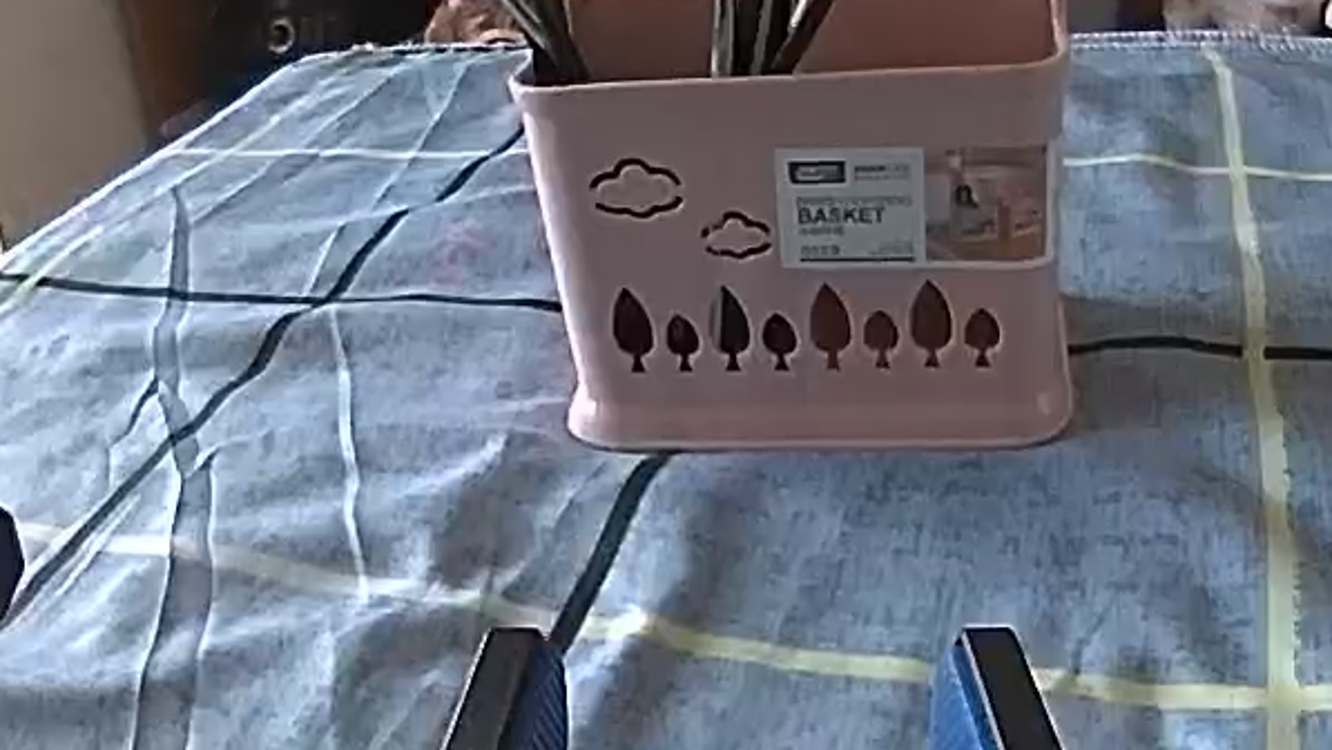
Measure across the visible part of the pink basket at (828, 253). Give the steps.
Physical size ≈ 13.8 cm
Opposite edges: (537, 169), (1057, 162)
Size in the image = sqrt((1057 - 537)^2 + (169 - 162)^2) = 520 px
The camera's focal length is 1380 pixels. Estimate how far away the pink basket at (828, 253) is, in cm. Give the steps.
Depth = focal length * physical size / size in the image = 1380 * 13.8 / 520 = 36.6 cm
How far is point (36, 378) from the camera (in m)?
0.471
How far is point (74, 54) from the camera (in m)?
1.554
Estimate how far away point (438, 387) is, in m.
0.436
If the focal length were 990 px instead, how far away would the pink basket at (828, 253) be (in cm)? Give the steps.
Depth = focal length * physical size / size in the image = 990 * 13.8 / 520 = 26.3 cm
